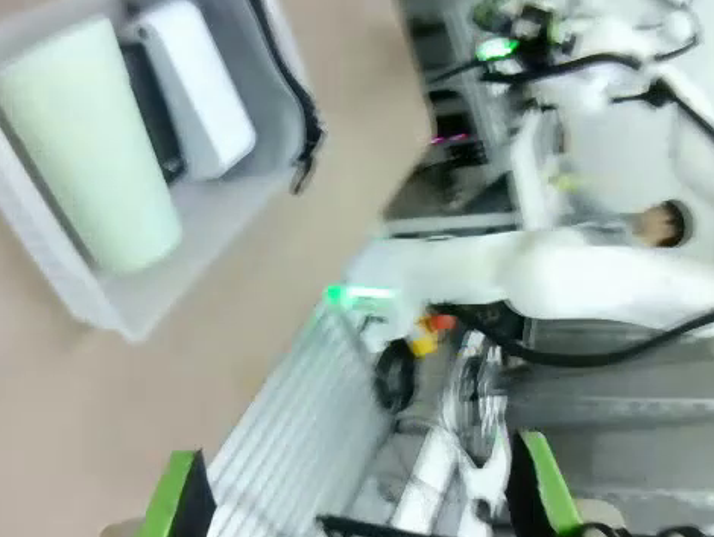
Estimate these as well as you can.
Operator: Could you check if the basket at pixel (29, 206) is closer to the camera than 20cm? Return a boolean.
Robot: False
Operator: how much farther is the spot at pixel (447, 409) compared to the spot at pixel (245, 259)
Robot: 59.4cm
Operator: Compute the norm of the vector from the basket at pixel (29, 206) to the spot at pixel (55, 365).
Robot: 13.2cm
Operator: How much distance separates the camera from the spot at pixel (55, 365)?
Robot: 34.7cm
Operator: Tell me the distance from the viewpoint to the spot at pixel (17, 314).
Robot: 32.3cm
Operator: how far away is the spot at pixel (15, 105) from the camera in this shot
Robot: 27.5cm
